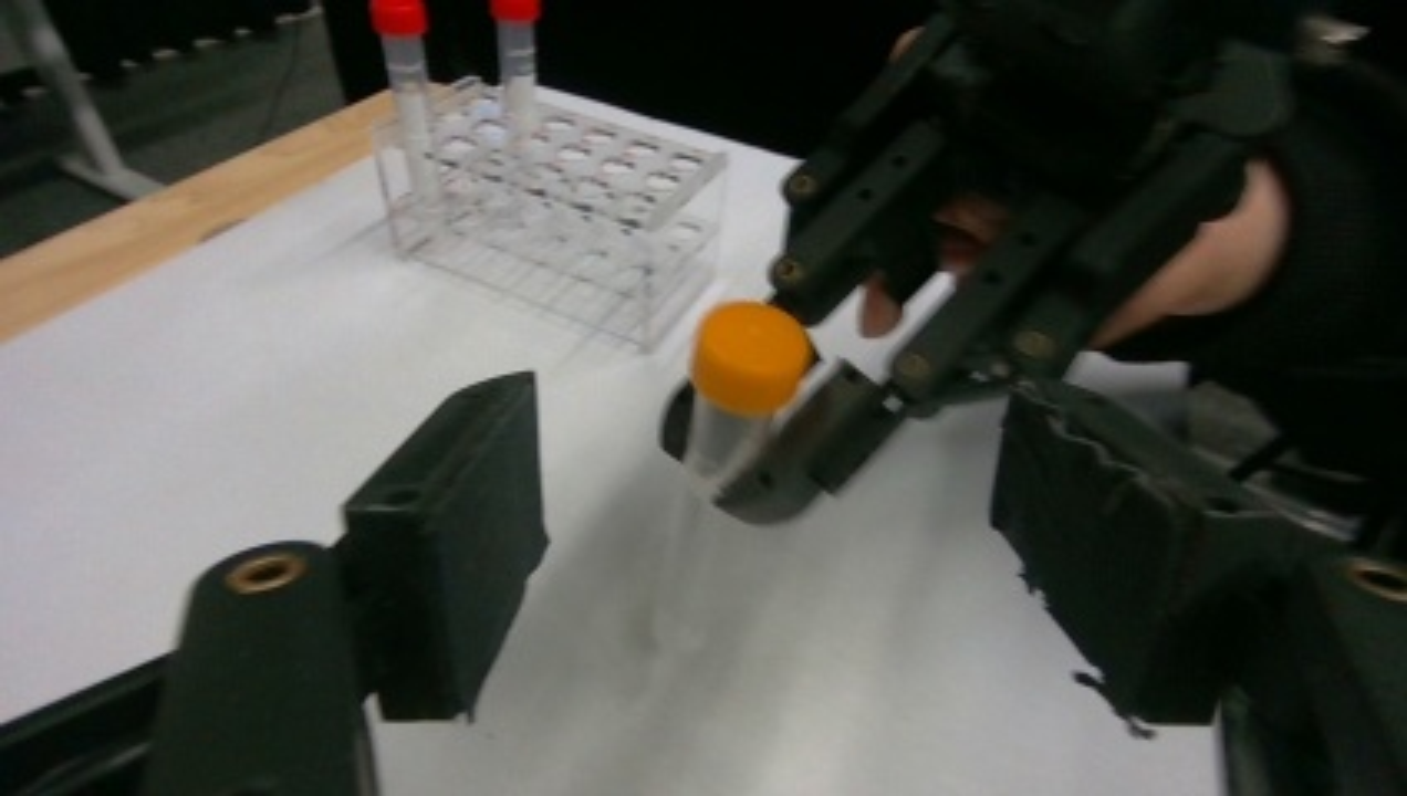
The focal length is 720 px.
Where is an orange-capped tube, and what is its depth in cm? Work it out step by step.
Pixel: (748, 363)
Edge pixels: (690, 375), (770, 415)
Size in pixels = √((770 - 690)² + (415 - 375)²) = 89 px
Real size ≈ 1.7 cm
Depth = focal length × real size / size in pixels = 720 × 1.7 / 89 = 13.8 cm
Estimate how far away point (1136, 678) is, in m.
0.07
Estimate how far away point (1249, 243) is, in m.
0.21
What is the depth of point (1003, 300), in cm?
14.4
